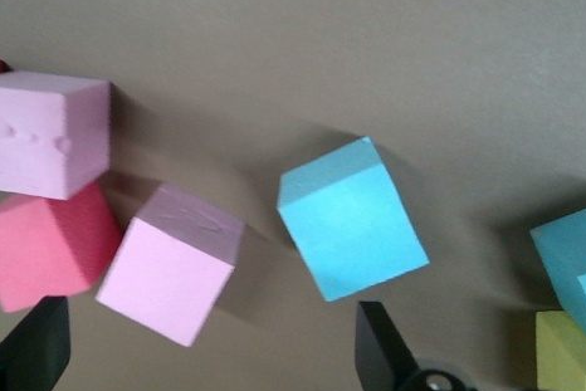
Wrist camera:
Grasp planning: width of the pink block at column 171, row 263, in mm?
61 millimeters
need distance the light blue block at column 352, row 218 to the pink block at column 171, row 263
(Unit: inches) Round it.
4 inches
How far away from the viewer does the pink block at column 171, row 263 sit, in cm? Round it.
27 centimeters
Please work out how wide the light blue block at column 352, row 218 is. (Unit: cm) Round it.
6 centimeters
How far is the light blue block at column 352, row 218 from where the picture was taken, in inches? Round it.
10 inches
